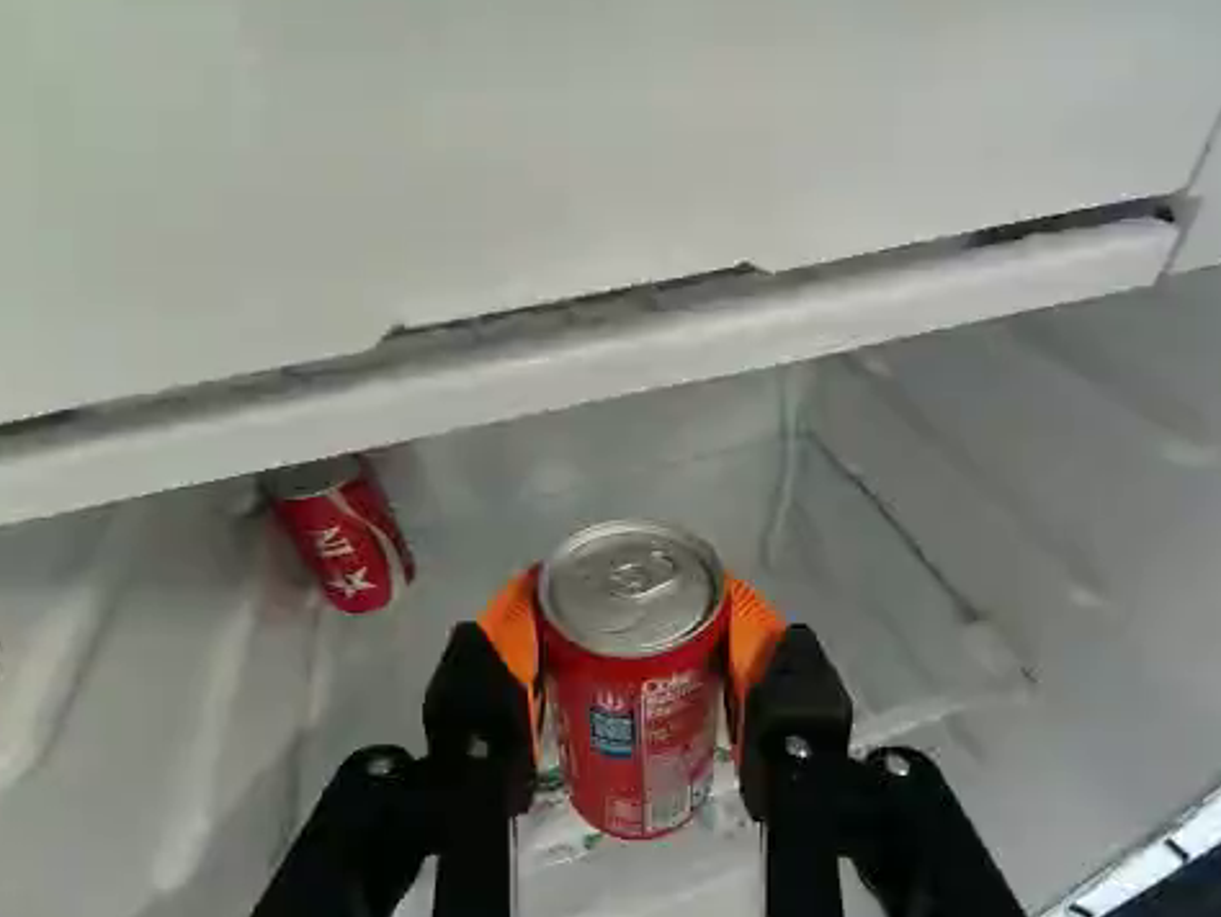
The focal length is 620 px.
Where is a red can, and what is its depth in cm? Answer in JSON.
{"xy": [629, 593], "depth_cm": 15.9}
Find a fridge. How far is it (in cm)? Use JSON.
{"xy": [835, 207], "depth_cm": 13.1}
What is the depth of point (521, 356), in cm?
13.9
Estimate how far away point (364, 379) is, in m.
0.131
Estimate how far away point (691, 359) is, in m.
0.153
